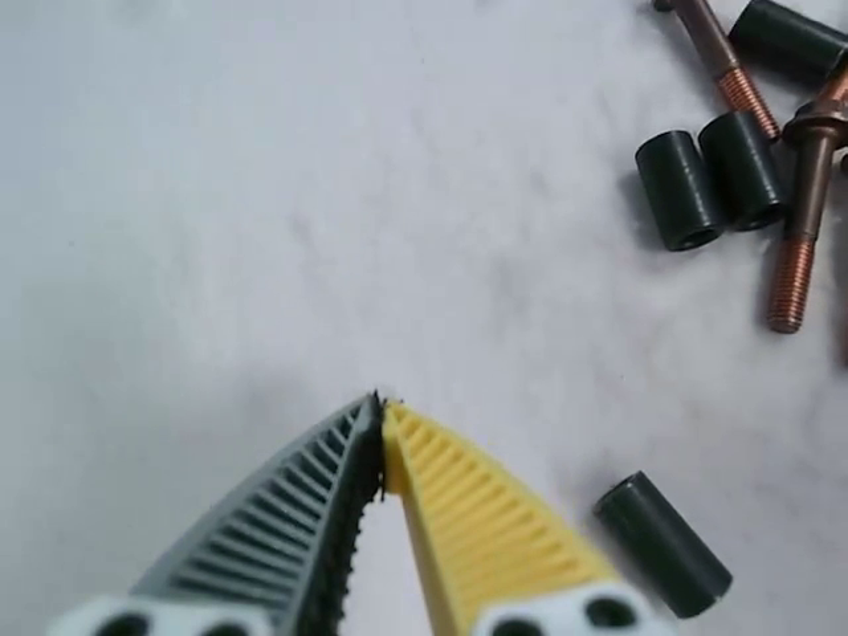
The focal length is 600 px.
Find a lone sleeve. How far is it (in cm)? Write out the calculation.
Location: (659, 543)
Edge pixels: (638, 567), (687, 525)
Apparent size = sqrt((687 - 638)^2 + (567 - 525)^2) = 65 px
Actual size: about 1.7 cm
Distance = focal length * actual size / apparent size = 600 * 1.7 / 65 = 15.7 cm
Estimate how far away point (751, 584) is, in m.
0.16
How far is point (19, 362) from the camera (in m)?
0.21
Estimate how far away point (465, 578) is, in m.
0.08
